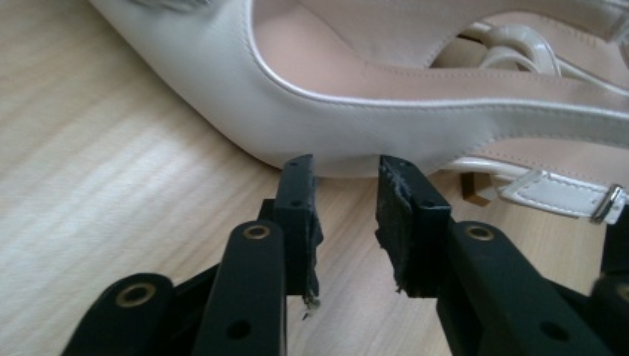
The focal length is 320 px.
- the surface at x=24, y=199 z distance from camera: 9cm
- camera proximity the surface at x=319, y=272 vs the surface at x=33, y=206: The surface at x=33, y=206
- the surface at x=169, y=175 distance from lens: 11cm
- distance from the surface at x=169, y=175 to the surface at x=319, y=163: 5cm
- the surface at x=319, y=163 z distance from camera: 10cm
